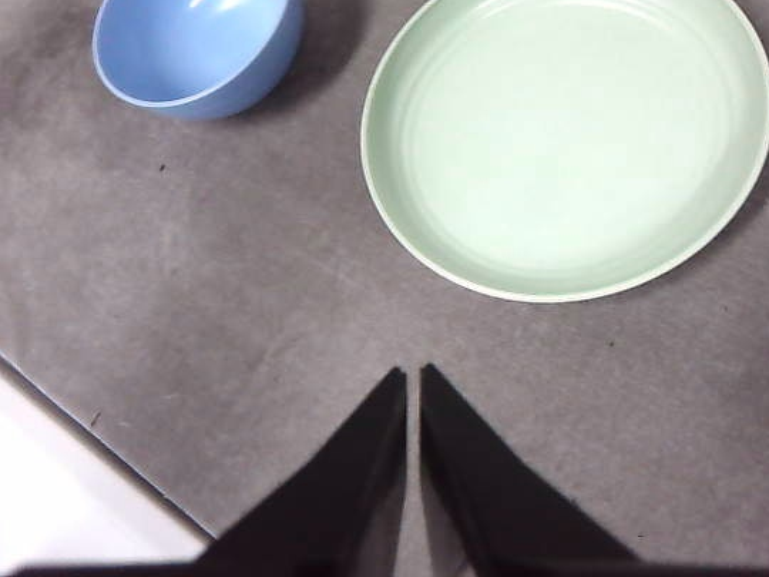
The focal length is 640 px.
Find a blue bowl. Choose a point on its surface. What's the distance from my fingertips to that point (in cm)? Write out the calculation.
Where the fingertips would meet: at (415, 387), depth ~ 12.3 cm
Blue bowl: at (197, 14), depth ~ 43.3 cm
Ahead = object depth - fingertip depth = 43.3 - 12.3 = 31.0 cm
Right of the fingertips ~ -14.4 cm
Down from the fingertips ~ -17.6 cm
Total distance = sqrt(ahead**2 + right**2 + down**2) = sqrt(31.0**2 + (-14.4)**2 + (-17.6)**2) = 38.4 cm
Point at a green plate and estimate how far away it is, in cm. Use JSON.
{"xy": [567, 120], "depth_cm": 34.0}
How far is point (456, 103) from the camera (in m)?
0.363
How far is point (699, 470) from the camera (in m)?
0.272
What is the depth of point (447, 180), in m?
0.348
